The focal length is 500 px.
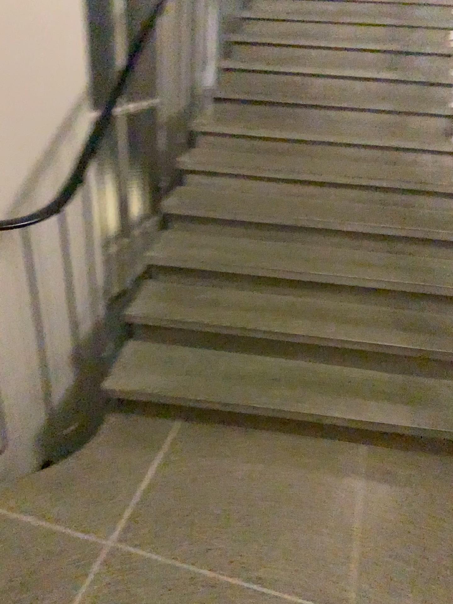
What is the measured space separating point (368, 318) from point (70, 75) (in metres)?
1.67

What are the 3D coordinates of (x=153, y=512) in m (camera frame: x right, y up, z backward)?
(-0.24, -0.71, -1.64)

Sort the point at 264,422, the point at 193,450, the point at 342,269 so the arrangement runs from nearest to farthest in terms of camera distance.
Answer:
the point at 193,450, the point at 264,422, the point at 342,269

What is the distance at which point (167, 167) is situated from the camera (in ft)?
12.4

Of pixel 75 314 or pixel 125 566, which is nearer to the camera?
pixel 125 566

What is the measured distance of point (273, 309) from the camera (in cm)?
229

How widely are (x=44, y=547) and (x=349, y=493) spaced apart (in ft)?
3.32

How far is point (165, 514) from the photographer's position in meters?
1.64

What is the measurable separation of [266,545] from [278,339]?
0.89 metres

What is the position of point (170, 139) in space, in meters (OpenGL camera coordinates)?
(-0.41, 1.15, -3.70)

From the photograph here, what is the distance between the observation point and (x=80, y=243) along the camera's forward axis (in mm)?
2334

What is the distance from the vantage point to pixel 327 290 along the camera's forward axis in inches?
95.0

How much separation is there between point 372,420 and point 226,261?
1.00 metres

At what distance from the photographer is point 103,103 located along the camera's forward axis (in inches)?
102

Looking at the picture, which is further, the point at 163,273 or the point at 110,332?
the point at 110,332

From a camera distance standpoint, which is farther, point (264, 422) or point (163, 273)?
point (163, 273)

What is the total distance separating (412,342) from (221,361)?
2.75 ft

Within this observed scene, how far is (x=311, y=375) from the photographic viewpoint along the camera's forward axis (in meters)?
2.13

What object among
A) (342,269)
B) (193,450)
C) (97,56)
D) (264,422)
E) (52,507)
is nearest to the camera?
(52,507)

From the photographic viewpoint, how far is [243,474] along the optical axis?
182 centimetres

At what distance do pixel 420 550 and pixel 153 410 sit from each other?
1.09 m

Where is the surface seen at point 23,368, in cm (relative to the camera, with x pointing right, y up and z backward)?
(-86, -31, -214)

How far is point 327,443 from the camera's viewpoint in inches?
77.8
